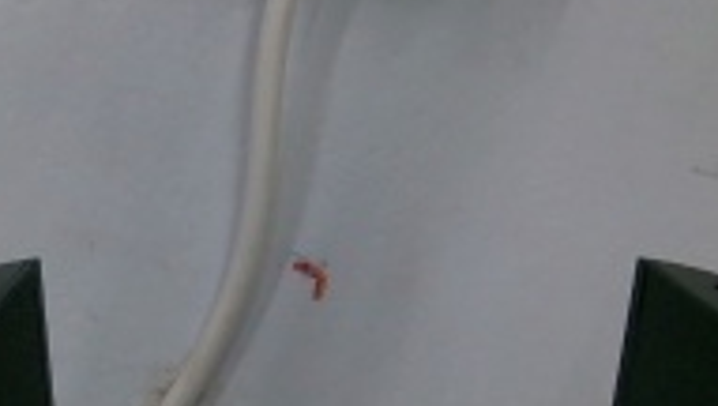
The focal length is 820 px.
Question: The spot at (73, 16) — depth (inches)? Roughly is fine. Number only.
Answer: 8

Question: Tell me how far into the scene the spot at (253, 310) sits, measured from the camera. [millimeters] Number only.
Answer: 207

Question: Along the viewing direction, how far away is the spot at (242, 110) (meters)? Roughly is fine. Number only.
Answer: 0.21

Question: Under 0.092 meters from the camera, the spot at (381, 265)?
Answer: No.

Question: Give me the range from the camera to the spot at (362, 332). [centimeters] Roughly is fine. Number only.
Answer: 21

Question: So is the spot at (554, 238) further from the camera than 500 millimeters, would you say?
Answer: No.

